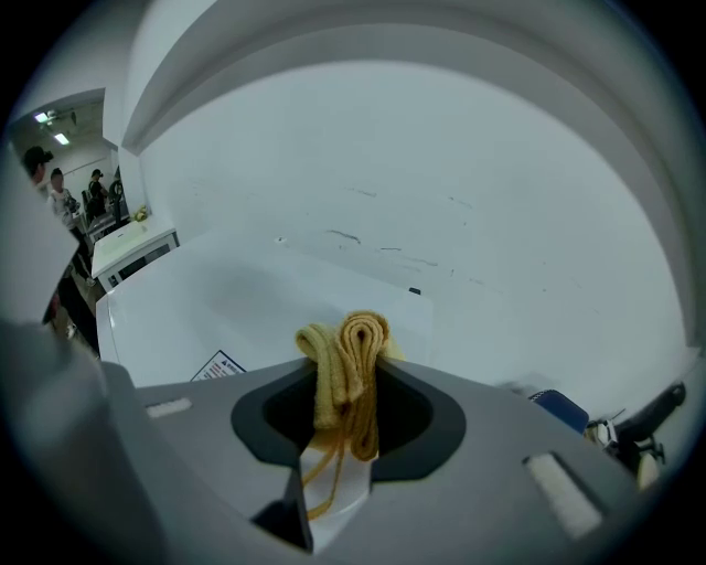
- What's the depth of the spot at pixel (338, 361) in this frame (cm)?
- About 8.5 cm
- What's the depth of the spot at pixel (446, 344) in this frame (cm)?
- About 40.2 cm
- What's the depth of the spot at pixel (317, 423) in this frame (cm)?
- About 7.3 cm
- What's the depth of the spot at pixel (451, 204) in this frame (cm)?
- About 24.5 cm
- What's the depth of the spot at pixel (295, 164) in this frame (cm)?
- About 30.7 cm
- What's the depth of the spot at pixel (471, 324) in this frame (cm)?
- About 34.5 cm
